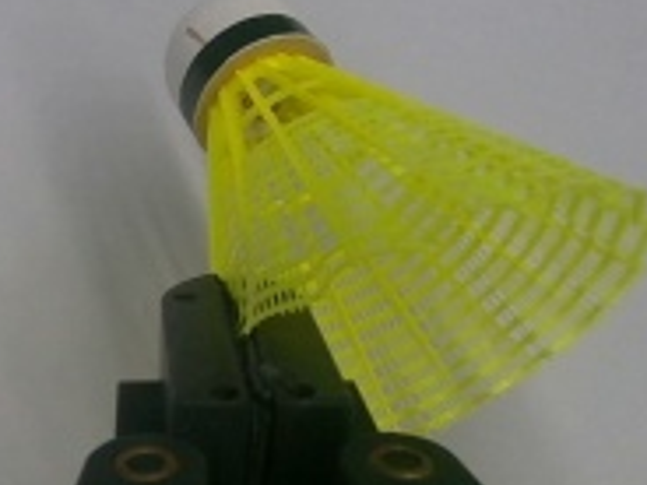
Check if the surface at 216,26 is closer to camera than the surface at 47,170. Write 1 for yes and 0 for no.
1
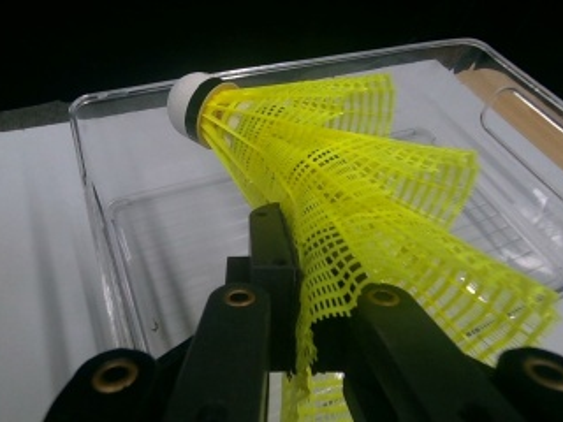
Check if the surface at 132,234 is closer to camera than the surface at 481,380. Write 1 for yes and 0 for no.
0
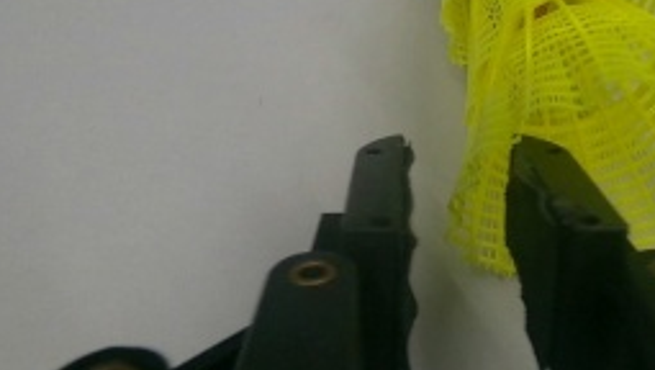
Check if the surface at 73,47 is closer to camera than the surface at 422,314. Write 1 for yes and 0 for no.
0
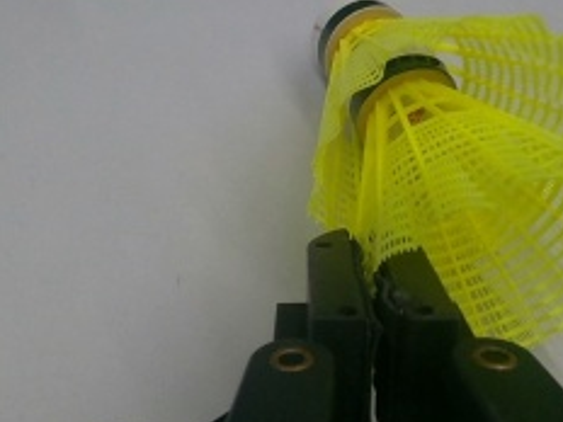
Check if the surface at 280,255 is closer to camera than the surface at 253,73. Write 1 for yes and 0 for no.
1
